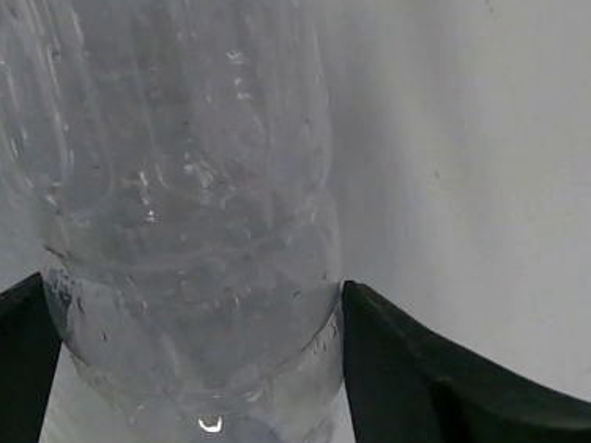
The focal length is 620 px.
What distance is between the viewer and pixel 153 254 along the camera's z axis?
139mm

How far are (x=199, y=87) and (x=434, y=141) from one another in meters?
0.069

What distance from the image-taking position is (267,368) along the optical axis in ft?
0.508

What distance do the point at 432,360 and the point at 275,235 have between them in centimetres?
5.4

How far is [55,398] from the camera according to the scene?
0.172 m

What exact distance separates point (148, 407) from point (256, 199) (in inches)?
2.30

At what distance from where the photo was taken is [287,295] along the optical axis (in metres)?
0.155

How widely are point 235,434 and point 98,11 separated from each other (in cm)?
10.7

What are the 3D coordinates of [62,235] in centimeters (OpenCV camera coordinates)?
(-5.4, 0.3, 13.9)

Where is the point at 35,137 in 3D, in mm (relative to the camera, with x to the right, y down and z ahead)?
(-58, -19, 133)

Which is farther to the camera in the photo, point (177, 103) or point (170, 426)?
point (170, 426)

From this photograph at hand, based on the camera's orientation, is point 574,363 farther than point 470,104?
Yes

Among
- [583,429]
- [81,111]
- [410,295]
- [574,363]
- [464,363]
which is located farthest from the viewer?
[574,363]

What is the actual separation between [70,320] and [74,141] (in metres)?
0.044

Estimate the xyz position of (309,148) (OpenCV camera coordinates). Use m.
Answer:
(0.003, -0.018, 0.158)

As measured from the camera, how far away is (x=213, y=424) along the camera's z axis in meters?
0.155

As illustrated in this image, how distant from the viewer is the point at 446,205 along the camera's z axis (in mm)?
183

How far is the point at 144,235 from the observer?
138mm

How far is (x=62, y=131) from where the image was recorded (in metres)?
0.132

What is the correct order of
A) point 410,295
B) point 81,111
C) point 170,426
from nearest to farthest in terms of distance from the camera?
point 81,111 < point 170,426 < point 410,295

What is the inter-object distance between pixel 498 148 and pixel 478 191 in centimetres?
1.3

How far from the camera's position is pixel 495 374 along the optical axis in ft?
0.302

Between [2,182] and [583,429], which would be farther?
[2,182]
